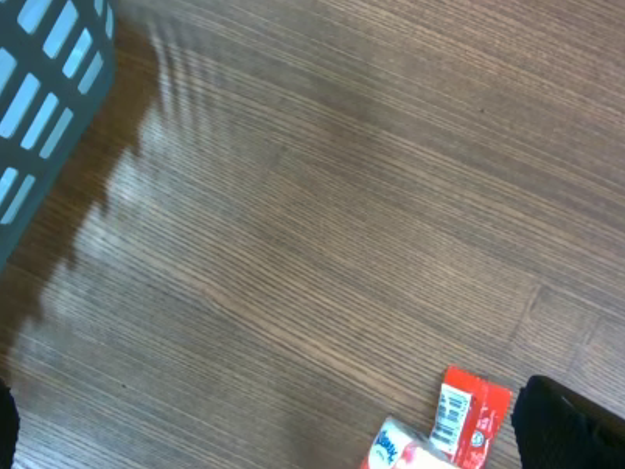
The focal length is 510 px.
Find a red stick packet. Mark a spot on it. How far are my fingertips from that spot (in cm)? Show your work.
Where the fingertips would meet: pixel (263, 406), depth ≈ 9.5 cm
Red stick packet: pixel (473, 407), depth ≈ 27.0 cm
Ahead = object depth - fingertip depth = 27.0 - 9.5 = 17.5 cm
Right of the fingertips ≈ 11.1 cm
Down from the fingertips ≈ 6.3 cm
Total distance = sqrt(ahead^2 + right^2 + down^2) = sqrt(17.5^2 + 11.1^2 + 6.3^2) = 21.7 cm
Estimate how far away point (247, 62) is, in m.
0.297
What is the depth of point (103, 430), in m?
0.277
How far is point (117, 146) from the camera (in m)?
0.293
